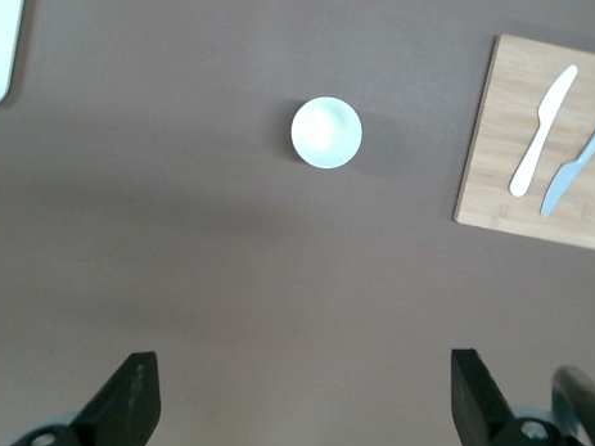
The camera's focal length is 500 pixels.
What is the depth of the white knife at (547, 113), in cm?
61.3
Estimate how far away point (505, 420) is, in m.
0.113
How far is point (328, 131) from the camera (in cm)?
59.1
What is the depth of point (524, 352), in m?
0.677
